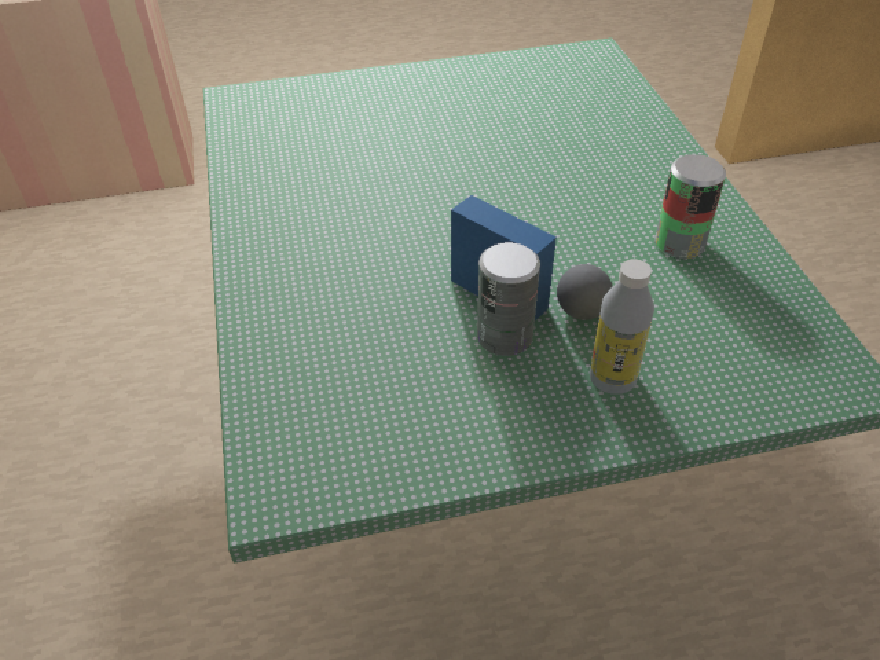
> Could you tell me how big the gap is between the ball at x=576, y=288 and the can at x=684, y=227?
13 cm
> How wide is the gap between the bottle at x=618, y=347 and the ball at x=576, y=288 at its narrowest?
5 cm
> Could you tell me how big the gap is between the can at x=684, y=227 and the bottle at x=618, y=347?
20 cm
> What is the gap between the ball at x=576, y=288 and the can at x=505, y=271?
4 cm
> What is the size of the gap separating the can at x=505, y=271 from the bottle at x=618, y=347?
7 cm
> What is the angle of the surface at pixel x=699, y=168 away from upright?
90 degrees
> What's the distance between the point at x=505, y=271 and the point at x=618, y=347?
14 cm
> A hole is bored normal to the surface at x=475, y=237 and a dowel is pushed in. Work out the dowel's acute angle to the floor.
0 degrees
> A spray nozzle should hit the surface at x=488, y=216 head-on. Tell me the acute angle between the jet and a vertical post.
0 degrees
